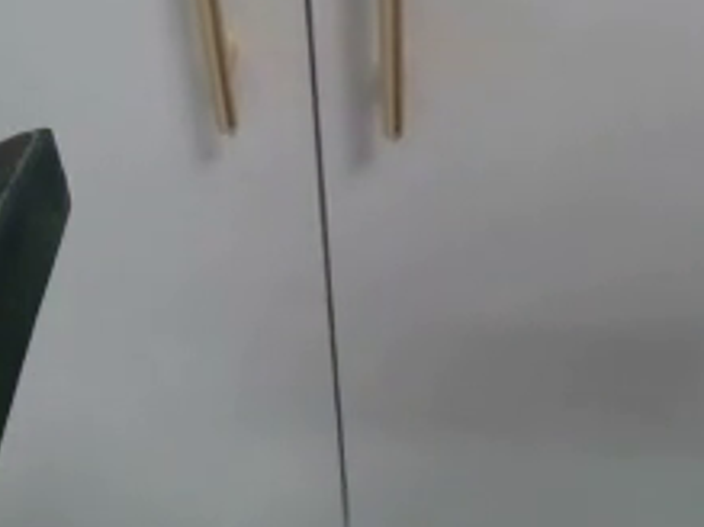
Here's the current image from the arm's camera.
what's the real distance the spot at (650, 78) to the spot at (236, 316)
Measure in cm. 28.7 cm
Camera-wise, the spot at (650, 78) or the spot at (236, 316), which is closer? the spot at (650, 78)
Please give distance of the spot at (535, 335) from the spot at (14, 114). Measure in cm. 32.7 cm
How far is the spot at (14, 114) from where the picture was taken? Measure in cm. 52.8 cm
